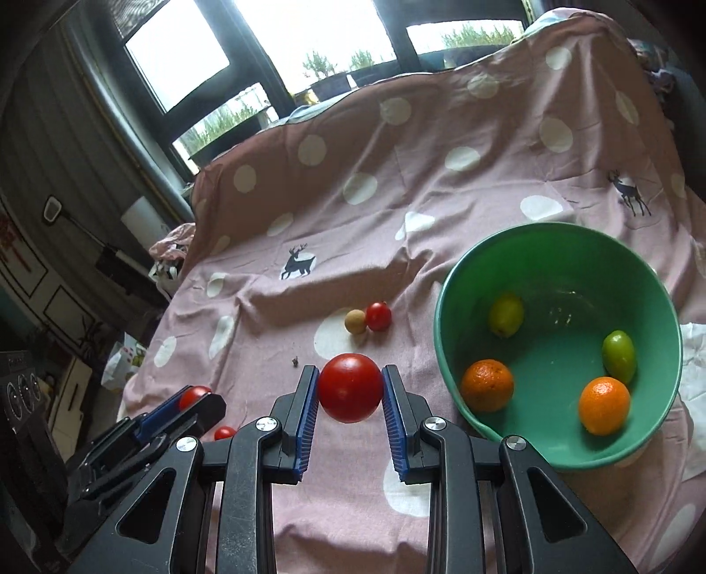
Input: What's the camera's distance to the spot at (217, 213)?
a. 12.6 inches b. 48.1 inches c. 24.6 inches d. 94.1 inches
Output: c.
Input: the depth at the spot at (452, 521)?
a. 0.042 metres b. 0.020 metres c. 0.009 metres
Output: a.
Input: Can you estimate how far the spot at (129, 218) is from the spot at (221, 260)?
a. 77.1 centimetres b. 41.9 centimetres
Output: a.
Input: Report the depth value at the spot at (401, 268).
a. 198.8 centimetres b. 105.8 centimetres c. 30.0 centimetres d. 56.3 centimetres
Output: c.
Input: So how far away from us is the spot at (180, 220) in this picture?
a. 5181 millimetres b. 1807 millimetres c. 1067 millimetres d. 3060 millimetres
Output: c.
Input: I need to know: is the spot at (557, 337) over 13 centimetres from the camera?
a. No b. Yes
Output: b.
